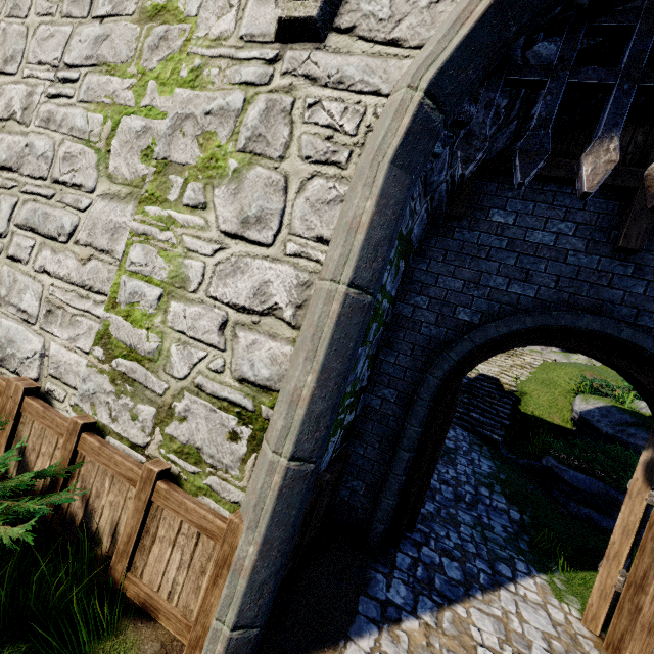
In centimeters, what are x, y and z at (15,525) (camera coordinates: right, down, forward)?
(-301, 192, 316)

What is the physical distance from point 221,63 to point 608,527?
11.4 metres

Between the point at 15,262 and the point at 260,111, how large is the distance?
11.8 ft

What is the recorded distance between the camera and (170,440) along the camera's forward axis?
3.04 metres

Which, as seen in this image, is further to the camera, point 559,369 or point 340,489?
point 559,369

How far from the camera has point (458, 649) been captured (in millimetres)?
3449

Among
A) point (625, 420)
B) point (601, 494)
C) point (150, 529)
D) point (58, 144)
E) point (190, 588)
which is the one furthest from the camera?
point (625, 420)

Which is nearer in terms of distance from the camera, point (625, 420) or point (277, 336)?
point (277, 336)

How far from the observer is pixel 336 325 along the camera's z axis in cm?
239

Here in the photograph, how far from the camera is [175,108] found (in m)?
3.38

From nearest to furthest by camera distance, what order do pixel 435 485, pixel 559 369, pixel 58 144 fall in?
pixel 58 144 < pixel 435 485 < pixel 559 369

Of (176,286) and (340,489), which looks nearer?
(176,286)

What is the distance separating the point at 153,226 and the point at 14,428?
2.62 meters

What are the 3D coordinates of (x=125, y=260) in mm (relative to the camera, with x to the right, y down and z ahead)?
(-2112, -700, 3422)

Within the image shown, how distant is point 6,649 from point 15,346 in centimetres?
300

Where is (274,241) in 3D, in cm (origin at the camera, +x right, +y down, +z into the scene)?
(-46, -75, 287)

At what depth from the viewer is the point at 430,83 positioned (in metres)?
2.31

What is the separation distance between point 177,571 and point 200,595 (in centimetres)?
27

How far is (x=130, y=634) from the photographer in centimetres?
258

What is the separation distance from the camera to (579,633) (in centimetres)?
432

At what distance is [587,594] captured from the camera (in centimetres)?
528

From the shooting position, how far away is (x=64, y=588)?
2484mm

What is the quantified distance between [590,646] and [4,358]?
8119 mm
